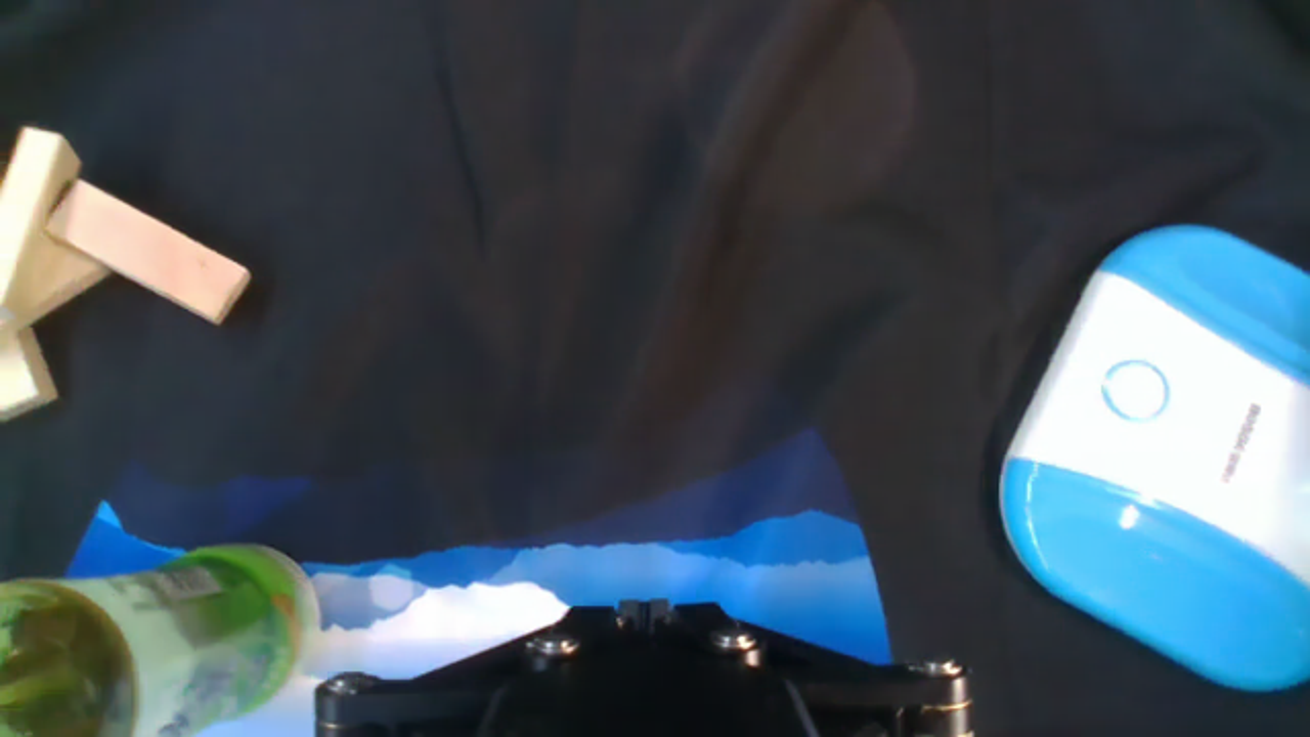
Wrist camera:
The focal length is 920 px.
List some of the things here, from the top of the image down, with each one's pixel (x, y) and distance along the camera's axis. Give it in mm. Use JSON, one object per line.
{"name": "wooden block", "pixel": [134, 244], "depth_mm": 398}
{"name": "wooden block", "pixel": [39, 273], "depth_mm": 383}
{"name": "wooden block", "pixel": [27, 383], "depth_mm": 397}
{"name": "blue and white case", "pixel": [1155, 480], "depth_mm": 379}
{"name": "green plastic bottle", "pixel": [201, 639], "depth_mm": 296}

